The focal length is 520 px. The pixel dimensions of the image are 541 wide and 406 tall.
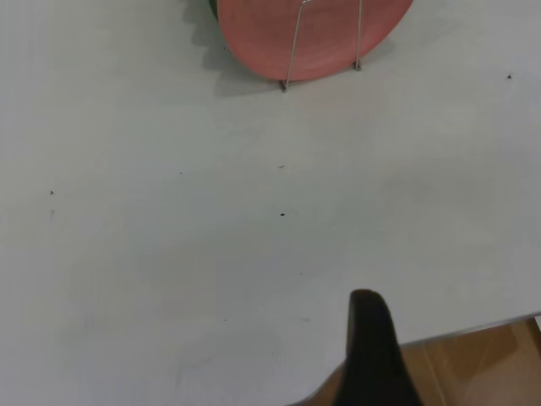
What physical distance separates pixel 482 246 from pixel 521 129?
0.463 feet

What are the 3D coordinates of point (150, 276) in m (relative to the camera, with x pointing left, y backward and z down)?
(0.108, -0.446, 0.058)

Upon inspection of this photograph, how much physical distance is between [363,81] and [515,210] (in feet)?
0.652

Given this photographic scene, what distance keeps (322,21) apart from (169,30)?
177mm

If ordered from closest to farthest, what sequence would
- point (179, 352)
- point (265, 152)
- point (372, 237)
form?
point (179, 352) < point (372, 237) < point (265, 152)

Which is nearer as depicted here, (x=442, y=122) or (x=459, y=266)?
(x=459, y=266)

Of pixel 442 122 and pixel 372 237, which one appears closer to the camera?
pixel 372 237

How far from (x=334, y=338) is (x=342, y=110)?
234 millimetres

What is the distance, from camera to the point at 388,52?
1.863ft

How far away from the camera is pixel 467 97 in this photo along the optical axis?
0.539 metres

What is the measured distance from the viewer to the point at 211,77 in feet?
1.801

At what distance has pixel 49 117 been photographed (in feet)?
1.716

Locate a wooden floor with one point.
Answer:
(482, 364)

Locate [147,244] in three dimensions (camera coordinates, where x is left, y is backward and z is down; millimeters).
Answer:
(114, -460, 31)

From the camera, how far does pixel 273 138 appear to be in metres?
0.513

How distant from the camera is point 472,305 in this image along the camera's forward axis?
0.436 metres

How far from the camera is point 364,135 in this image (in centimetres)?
51.5

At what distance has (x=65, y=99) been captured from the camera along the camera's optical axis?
20.99 inches
